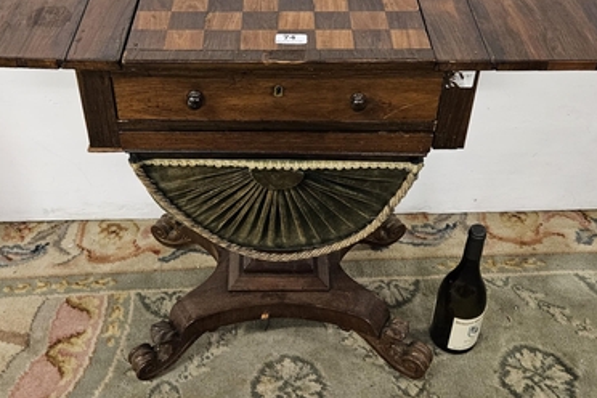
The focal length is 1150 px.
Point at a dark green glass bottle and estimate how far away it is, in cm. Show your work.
Location: (461, 299)
Endpoints: (450, 352), (479, 225)
Size in pixels = √((479 − 450)² + (352 − 225)²) = 130 px
Real size ≈ 23.3 cm
Distance = focal length × real size / size in pixels = 1150 × 23.3 / 130 = 206.1 cm
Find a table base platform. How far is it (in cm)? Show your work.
Location: (276, 302)
Endpoints: (177, 302), (430, 350)
Size in pixels = √((430 − 177)² + (350 − 302)²) = 258 px
Real size ≈ 46.4 cm
Distance = focal length × real size / size in pixels = 1150 × 46.4 / 258 = 206.8 cm
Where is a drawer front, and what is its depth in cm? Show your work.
Location: (280, 98)
Endpoints: (116, 98), (437, 101)
Size in pixels = √((437 − 116)² + (101 − 98)²) = 321 px
Real size ≈ 45.9 cm
Distance = focal length × real size / size in pixels = 1150 × 45.9 / 321 = 164.4 cm
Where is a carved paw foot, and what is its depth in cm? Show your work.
Location: (402, 350)
Endpoints: (382, 333), (427, 369)
Size in pixels = √((427 − 382)² + (369 − 333)²) = 58 px
Real size ≈ 10.4 cm
Distance = focal length × real size / size in pixels = 1150 × 10.4 / 58 = 206.2 cm
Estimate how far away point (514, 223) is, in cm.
238.0
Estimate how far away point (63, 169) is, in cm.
230.4
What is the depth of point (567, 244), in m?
2.327
